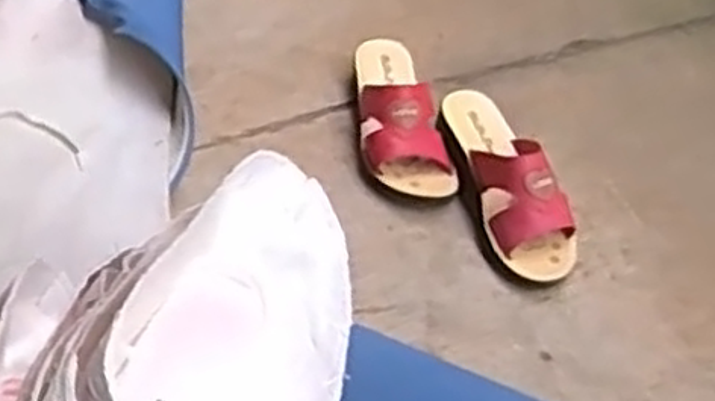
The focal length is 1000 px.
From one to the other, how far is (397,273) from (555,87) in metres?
0.340

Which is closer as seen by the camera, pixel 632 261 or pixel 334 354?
pixel 334 354

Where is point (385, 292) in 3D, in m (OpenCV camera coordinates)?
(0.024, 0.087, 0.958)

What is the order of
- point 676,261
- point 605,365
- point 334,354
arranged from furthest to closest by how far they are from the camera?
point 676,261 → point 605,365 → point 334,354

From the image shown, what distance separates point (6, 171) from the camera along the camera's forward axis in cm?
96.4

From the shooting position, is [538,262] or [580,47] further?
[580,47]

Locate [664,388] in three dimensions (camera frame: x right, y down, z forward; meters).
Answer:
(0.263, 0.165, 0.927)

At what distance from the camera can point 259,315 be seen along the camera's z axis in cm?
60.2

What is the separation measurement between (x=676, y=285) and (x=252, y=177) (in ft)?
1.771

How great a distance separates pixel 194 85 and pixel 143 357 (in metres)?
0.597

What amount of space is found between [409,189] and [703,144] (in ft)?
1.114

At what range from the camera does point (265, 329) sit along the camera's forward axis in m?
0.603

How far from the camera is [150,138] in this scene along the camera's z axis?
99.5 centimetres

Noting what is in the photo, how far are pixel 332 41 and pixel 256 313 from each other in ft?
2.079

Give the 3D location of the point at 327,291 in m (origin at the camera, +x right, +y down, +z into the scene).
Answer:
(-0.019, 0.056, 0.614)

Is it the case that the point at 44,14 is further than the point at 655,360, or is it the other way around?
the point at 44,14

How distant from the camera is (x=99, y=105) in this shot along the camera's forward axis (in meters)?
1.022

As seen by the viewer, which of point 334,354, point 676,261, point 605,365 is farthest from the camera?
point 676,261

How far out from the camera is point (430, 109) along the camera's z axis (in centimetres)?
106.3

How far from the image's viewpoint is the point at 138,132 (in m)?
0.999

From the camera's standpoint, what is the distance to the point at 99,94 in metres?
1.031

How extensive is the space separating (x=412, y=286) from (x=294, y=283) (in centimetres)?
37.1

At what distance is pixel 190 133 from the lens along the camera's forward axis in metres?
1.007
